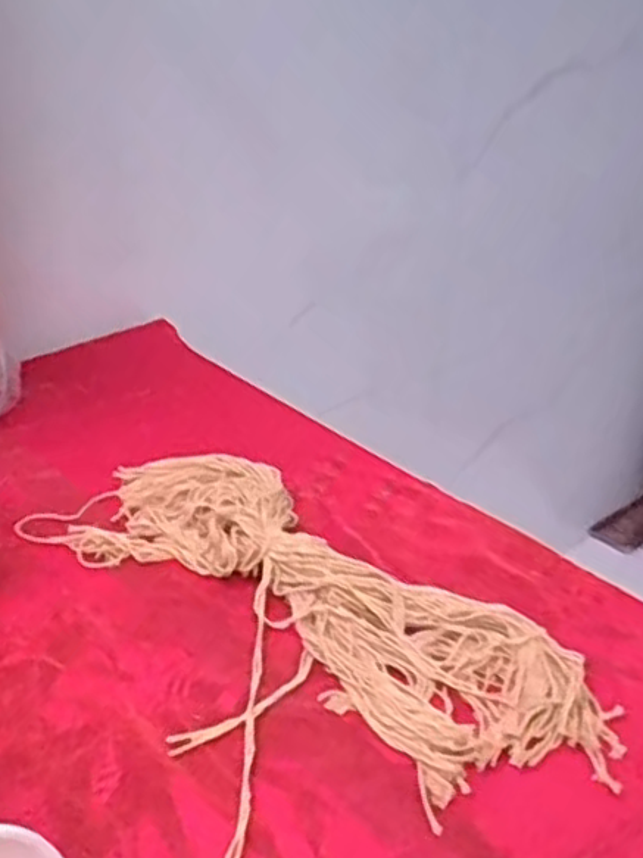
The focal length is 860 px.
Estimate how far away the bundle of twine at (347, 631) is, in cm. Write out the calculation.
Endpoints: (148, 463), (615, 792)
Real span ≈ 36.4 cm
Span in the image = sqrt((615 - 148)^2 + (792 - 463)^2) = 571 px
Distance = focal length * real span / span in the image = 860 * 36.4 / 571 = 54.8 cm
